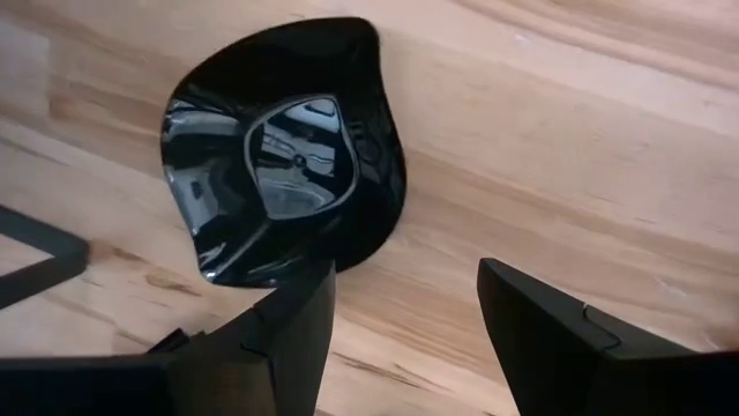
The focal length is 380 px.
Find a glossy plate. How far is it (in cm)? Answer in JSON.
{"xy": [283, 161], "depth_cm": 14.1}
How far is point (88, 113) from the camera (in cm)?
16.7
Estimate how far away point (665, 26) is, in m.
0.114
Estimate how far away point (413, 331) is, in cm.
16.3
